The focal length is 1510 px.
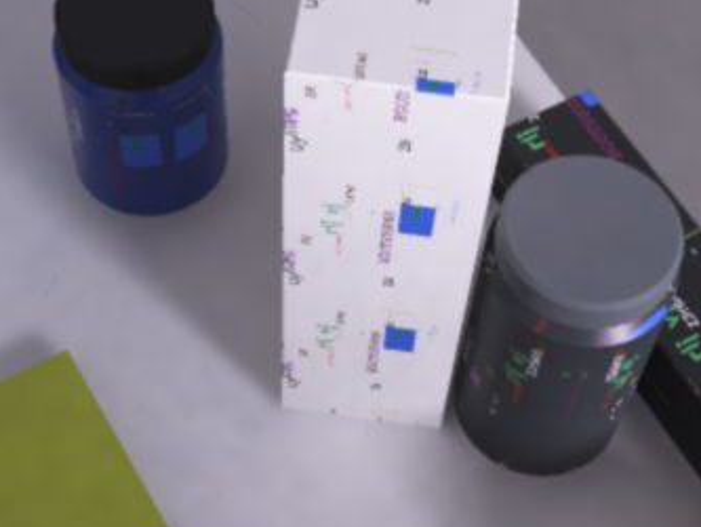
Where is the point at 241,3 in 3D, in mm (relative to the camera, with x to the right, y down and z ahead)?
(-50, -119, 692)

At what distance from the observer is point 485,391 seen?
53.7cm

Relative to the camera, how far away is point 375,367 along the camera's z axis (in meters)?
0.547

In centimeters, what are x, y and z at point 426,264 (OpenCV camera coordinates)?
(2.4, 0.0, 48.3)

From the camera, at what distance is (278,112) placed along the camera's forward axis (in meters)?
0.660

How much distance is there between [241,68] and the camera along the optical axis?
672 mm

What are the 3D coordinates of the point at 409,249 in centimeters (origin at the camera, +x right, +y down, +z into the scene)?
(1.9, -0.4, 47.7)

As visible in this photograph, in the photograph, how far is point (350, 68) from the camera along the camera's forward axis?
41.1 centimetres

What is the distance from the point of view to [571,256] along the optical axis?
0.475m

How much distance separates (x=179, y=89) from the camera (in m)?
0.563

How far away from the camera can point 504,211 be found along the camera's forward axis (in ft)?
1.585

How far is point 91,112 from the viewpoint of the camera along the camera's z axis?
0.569 meters
